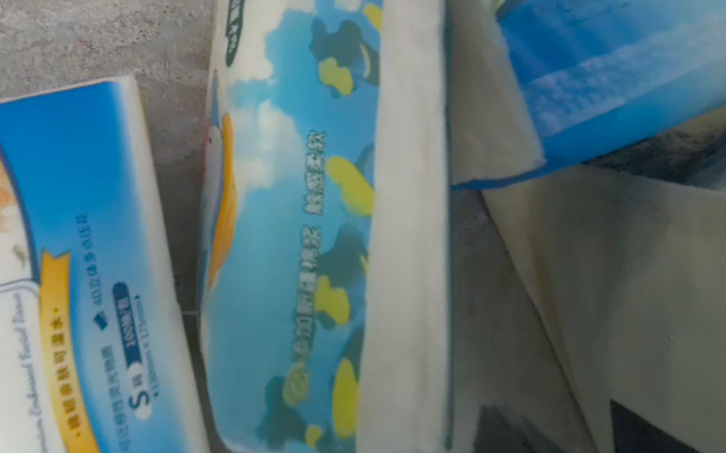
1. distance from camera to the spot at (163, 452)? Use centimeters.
approximately 14.6cm
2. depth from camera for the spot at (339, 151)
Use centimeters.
approximately 14.1cm
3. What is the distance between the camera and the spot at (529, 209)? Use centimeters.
approximately 24.7cm
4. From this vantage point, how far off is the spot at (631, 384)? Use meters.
approximately 0.206m
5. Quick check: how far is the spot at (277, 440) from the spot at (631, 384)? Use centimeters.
approximately 12.0cm
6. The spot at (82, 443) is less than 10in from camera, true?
yep
